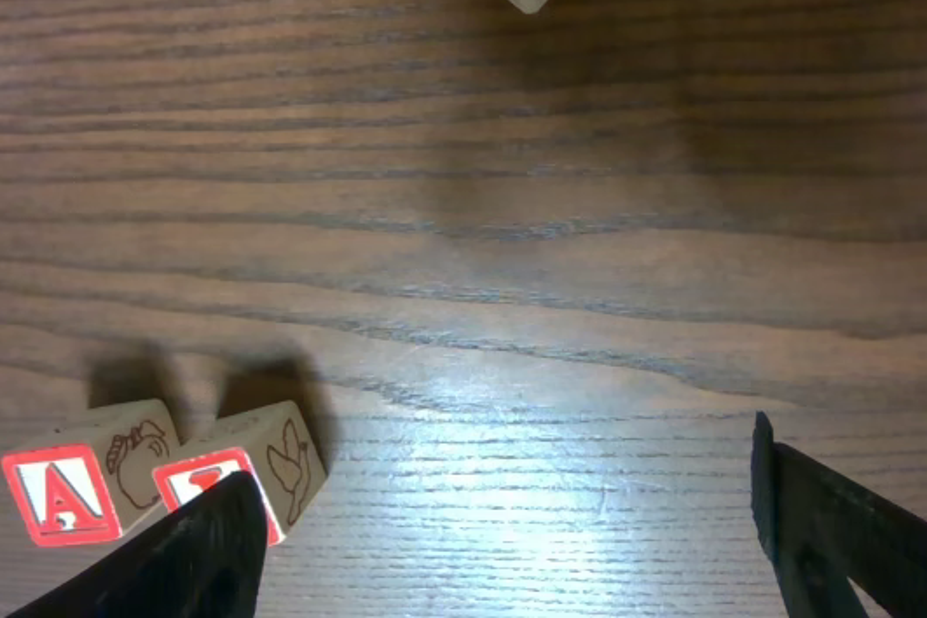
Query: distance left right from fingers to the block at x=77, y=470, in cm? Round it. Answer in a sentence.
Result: Lining my fingers up with the block at x=77, y=470 takes a sideways move of 11 cm to the left.
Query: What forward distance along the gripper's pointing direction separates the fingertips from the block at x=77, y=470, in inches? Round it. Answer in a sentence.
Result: Ignoring sideways offset, the block at x=77, y=470 is ahead of the fingertips along the gripper's pointing direction by 2 in.
